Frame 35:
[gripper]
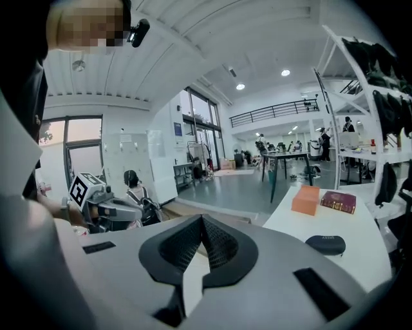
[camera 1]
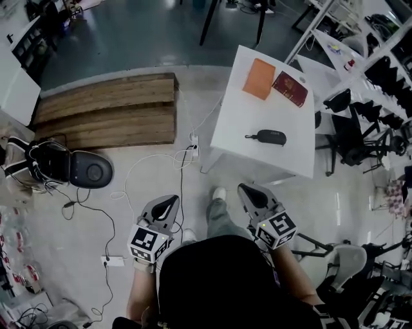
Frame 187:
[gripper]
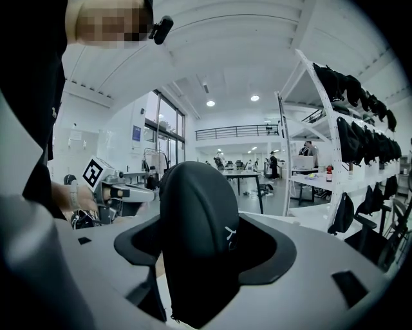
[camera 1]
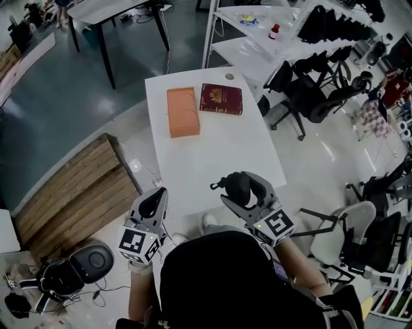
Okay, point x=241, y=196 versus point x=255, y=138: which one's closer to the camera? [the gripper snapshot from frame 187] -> point x=241, y=196
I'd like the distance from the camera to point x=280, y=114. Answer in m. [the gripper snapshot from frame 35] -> 4.58 m
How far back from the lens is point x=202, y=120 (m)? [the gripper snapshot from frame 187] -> 6.46 m
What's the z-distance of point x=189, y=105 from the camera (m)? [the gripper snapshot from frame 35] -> 4.08 m
